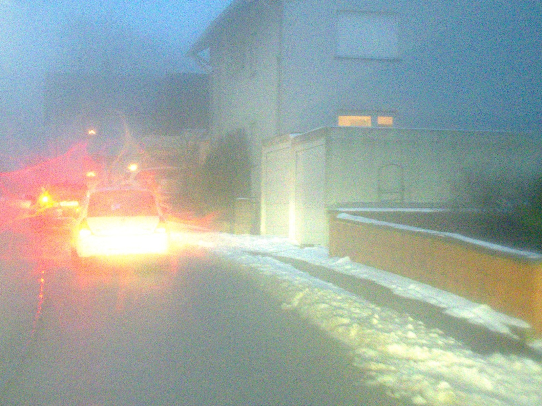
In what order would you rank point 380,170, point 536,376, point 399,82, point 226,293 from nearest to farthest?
point 536,376, point 226,293, point 380,170, point 399,82

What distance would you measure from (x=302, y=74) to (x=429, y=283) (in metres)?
17.1

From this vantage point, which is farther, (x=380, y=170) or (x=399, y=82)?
(x=399, y=82)

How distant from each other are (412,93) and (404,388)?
2422 centimetres

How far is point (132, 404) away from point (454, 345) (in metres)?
3.25

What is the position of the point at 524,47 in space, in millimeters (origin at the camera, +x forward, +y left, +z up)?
(32827, -7151, 4359)

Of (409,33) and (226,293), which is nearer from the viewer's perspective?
(226,293)

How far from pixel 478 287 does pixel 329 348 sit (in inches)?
117

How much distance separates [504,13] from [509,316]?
72.8 feet

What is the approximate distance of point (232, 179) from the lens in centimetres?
3158

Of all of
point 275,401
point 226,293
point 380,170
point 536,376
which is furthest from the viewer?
point 380,170

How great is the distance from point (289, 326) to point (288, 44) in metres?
20.4

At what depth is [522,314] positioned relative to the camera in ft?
37.7

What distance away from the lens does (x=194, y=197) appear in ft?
125

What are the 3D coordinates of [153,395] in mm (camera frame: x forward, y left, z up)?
(8182, 826, -1350)

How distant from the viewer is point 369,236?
61.0 feet

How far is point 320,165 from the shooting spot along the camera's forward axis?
972 inches

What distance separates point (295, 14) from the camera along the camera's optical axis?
31601mm

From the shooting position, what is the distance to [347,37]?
105 feet

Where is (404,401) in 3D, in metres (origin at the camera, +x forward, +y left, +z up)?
(8.07, -0.92, -1.37)

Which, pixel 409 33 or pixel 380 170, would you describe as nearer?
pixel 380 170

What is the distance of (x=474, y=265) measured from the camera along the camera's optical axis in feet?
43.2

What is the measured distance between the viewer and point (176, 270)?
18.8 meters
